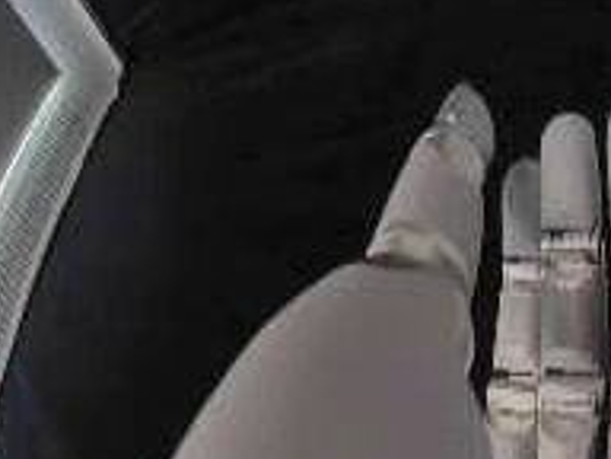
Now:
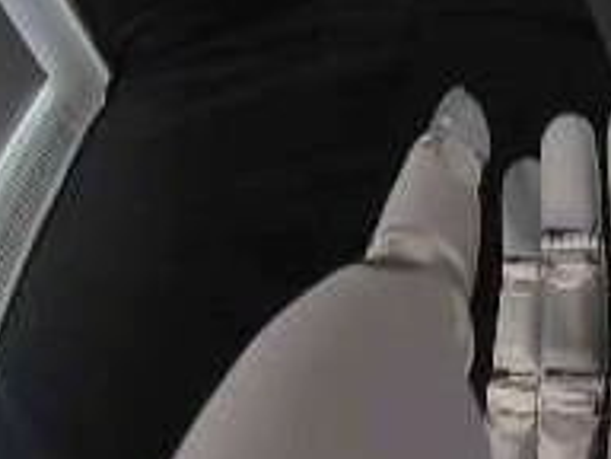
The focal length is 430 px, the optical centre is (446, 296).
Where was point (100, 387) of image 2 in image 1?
[118, 380]
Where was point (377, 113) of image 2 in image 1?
[391, 94]
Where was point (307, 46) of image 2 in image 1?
[318, 28]
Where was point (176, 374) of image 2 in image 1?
[193, 365]
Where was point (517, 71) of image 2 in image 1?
[533, 47]
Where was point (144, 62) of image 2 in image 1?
[156, 52]
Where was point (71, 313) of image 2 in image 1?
[88, 307]
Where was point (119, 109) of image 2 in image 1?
[132, 101]
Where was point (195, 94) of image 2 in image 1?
[207, 81]
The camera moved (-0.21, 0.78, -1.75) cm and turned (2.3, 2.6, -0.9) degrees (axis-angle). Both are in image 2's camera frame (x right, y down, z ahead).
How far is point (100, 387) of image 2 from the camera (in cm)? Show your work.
Same point in image 1: (118, 380)
Lens distortion: too large to triangulate
Estimated depth ≈ 79.0 cm
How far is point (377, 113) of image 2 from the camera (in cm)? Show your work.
Same point in image 1: (391, 94)
Lens distortion: too large to triangulate
Estimated depth ≈ 92.6 cm
